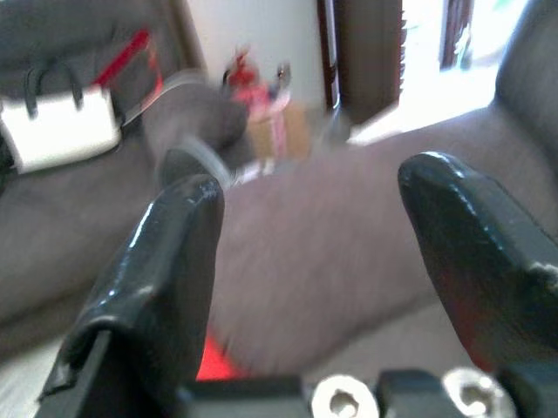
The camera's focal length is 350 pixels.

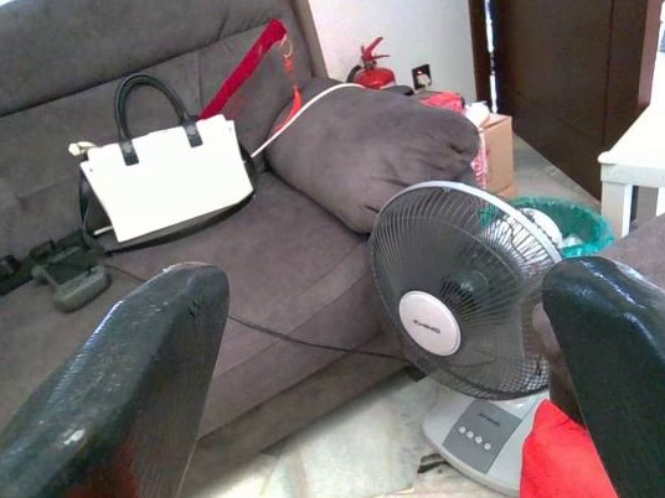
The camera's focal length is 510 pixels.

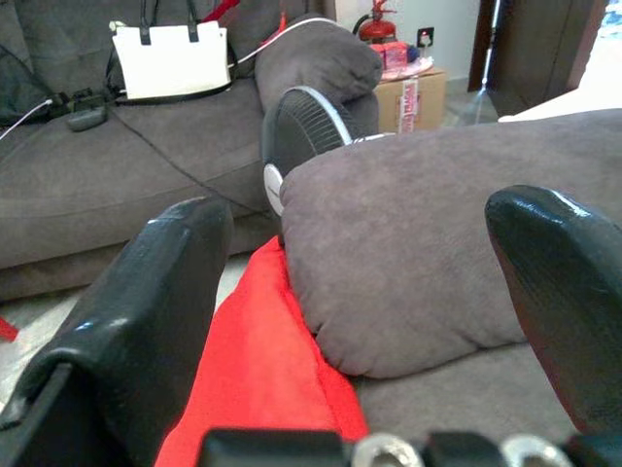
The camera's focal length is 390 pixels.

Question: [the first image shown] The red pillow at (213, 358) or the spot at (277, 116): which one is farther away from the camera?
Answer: That would be the spot at (277, 116).

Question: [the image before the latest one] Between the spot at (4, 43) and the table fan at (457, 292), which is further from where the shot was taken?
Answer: The spot at (4, 43) is deeper.

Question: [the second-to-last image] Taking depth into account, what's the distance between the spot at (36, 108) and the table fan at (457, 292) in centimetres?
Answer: Straight line: 96.0 cm.

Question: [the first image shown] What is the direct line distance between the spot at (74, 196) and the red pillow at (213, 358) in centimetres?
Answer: The distance is about 69.2 cm.

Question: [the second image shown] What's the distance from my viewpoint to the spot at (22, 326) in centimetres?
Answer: It's about 85.2 cm away.

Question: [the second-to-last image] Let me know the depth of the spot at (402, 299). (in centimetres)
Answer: Its depth is about 71.2 cm.

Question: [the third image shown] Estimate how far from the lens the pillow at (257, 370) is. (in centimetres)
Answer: Depth: 37.2 cm.

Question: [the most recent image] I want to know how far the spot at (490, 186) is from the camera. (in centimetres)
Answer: Close to 40.1 cm.

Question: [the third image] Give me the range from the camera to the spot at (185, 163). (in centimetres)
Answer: Looks like 89.9 cm.

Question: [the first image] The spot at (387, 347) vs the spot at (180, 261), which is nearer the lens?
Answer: That would be the spot at (180, 261).

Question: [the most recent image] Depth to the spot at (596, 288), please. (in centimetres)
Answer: 6.4 cm.

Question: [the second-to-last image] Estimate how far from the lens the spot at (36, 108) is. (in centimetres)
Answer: The depth is 107.6 cm.

